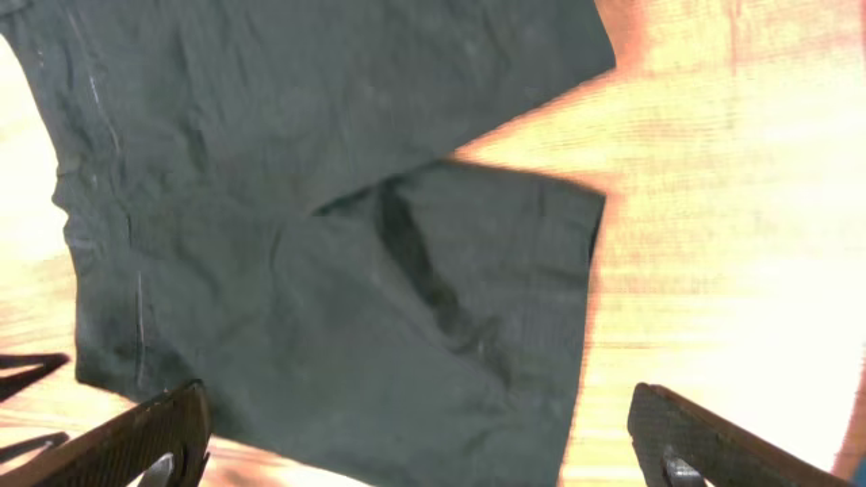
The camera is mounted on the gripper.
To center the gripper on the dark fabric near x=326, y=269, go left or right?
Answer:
left
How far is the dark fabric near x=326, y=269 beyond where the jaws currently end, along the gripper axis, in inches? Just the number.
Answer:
10.0
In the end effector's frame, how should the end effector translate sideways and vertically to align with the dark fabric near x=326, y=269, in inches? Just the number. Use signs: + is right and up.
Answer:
-3.4, -4.1
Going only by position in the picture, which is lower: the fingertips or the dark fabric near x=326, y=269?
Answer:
the fingertips
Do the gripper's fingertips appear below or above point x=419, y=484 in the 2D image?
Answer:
above
